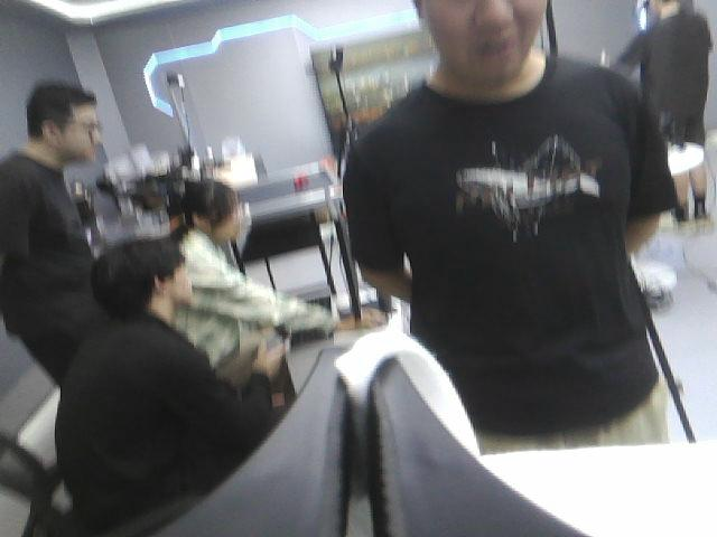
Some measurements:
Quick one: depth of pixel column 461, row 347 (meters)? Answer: about 0.800 meters
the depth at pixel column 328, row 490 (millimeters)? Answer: about 68 millimeters
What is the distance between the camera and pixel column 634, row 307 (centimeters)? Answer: about 78.3 centimeters
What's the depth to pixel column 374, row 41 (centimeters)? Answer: about 376.8 centimeters
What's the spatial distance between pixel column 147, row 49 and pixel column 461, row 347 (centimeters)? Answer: about 372.0 centimeters
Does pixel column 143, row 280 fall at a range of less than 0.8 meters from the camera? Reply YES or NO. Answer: NO
